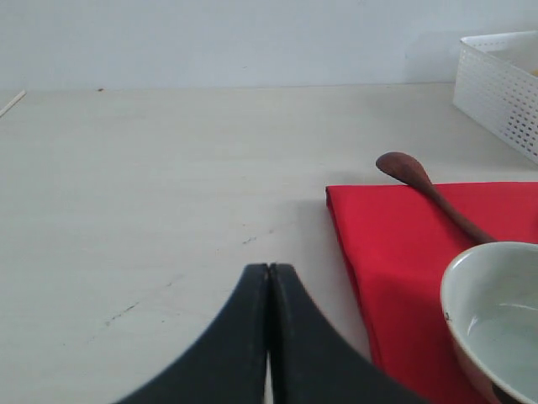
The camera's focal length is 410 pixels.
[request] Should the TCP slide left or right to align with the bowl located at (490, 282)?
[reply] right
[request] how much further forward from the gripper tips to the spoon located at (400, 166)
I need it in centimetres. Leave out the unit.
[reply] 32.4
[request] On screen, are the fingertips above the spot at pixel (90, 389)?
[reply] yes
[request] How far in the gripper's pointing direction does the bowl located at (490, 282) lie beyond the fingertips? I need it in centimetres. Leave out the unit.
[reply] 14.1
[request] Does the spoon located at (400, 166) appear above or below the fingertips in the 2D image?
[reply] above
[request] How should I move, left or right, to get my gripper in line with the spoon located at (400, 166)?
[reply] right
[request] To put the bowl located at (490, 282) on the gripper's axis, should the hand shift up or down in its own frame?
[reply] down
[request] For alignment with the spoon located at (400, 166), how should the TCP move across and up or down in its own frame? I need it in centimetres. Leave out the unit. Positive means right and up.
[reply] 14.1, -6.7
